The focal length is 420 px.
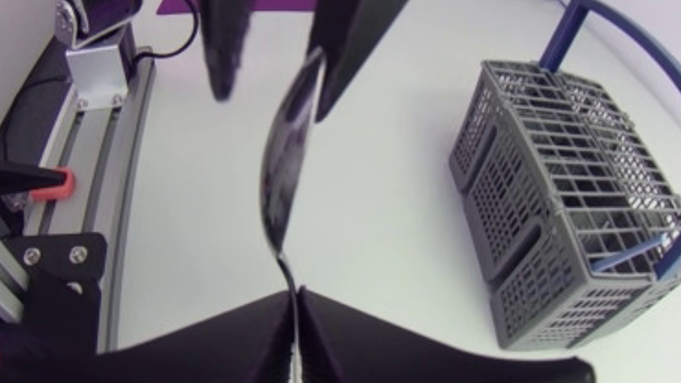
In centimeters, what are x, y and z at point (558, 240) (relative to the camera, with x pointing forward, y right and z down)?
(23.8, 13.8, 3.0)

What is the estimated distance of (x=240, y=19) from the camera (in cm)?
7.2

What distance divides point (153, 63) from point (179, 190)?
0.656 ft

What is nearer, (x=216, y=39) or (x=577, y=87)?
(x=216, y=39)

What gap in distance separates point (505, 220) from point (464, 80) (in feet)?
0.951

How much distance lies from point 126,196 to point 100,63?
137 mm

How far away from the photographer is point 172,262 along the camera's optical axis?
308mm

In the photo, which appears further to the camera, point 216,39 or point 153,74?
point 153,74

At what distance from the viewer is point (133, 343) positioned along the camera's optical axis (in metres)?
0.260

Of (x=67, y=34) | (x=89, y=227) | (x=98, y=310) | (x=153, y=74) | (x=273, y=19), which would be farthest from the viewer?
(x=273, y=19)

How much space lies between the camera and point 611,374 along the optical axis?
0.285 m

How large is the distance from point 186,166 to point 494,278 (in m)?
0.293

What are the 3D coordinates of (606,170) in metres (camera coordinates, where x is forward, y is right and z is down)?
(0.266, 0.198, -0.015)

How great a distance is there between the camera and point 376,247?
345 mm

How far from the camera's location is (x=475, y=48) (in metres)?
0.611

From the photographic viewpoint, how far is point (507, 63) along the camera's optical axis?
339mm

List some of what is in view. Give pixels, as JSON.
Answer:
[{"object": "grey wire basket", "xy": [567, 194]}, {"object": "slim metal utensil", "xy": [288, 155]}]

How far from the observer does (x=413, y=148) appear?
1.418 feet
